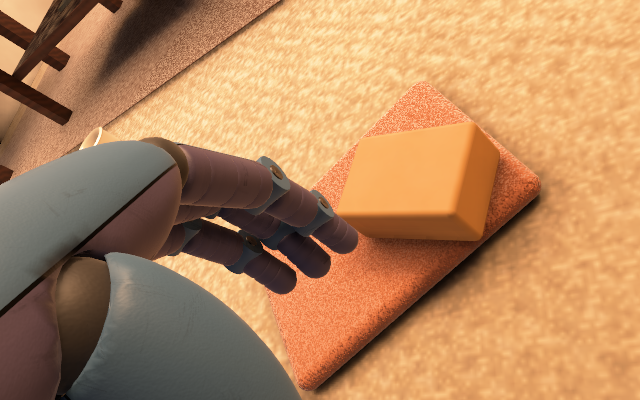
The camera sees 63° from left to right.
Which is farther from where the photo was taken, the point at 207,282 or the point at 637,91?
the point at 207,282

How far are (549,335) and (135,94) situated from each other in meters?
1.218

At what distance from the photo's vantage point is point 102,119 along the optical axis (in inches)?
57.06

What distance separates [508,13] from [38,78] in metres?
2.613

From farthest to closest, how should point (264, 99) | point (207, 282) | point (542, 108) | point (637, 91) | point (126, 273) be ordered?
point (264, 99) > point (207, 282) > point (542, 108) > point (637, 91) > point (126, 273)

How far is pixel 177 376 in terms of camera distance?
0.082 meters

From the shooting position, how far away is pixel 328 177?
2.030 feet

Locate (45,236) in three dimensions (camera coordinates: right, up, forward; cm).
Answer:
(-4.3, -0.6, 8.2)

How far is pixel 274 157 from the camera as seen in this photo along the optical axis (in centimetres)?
76.9

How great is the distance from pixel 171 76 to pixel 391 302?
93.9cm

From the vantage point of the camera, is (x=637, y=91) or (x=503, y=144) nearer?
(x=637, y=91)

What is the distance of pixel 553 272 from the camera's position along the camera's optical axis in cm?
41.2

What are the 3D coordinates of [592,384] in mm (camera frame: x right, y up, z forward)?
(188, -127, 358)

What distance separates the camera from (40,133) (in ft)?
6.294

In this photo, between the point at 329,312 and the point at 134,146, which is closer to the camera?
the point at 134,146

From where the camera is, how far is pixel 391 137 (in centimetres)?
49.1

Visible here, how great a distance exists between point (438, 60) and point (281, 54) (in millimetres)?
366

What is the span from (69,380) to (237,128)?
0.832 metres

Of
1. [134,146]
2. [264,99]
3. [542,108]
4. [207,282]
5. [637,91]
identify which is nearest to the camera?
[134,146]

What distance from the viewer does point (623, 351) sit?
35.4cm

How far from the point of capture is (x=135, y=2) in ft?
6.097

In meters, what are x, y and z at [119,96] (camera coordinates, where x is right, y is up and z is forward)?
(-0.556, 0.287, 1.441)

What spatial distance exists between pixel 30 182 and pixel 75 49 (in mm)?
2444
